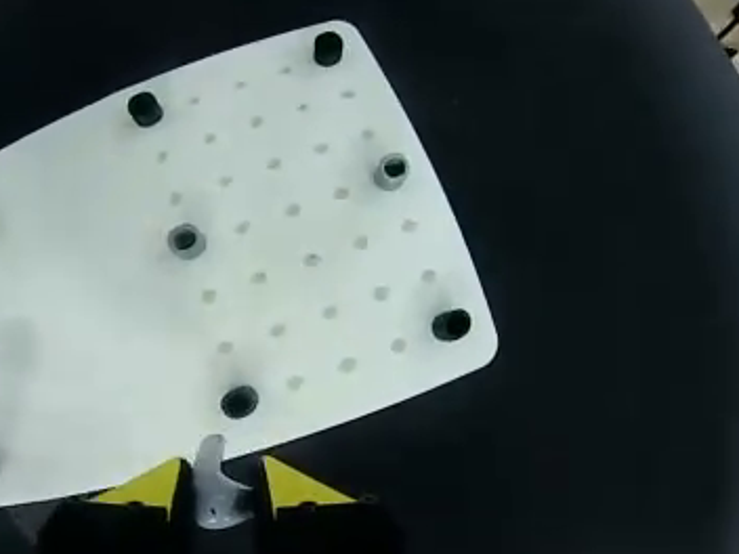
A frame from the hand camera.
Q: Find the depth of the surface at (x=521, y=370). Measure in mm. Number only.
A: 176
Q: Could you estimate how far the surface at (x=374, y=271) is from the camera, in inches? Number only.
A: 6.5
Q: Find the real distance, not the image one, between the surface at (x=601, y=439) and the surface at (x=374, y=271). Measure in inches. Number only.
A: 5.4
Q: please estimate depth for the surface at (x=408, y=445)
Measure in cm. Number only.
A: 16.3
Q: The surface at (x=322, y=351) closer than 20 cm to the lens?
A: Yes
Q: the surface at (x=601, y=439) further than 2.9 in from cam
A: Yes
